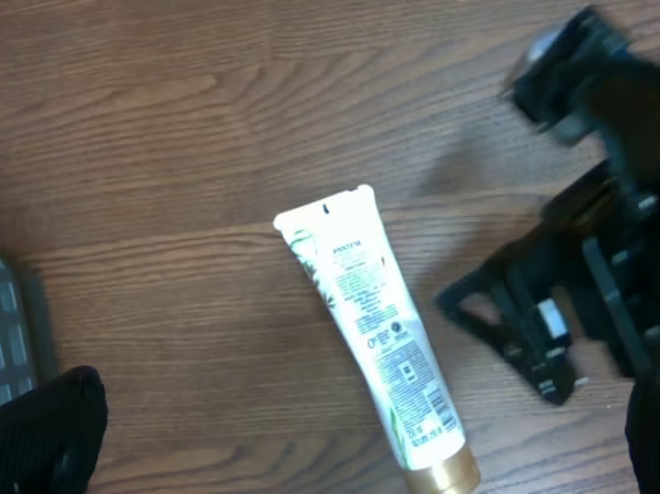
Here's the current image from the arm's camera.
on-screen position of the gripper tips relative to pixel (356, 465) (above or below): above
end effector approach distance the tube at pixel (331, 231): 23.6 centimetres
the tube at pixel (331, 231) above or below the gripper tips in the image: above
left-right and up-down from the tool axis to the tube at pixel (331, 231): left by 2.0 centimetres, down by 8.7 centimetres
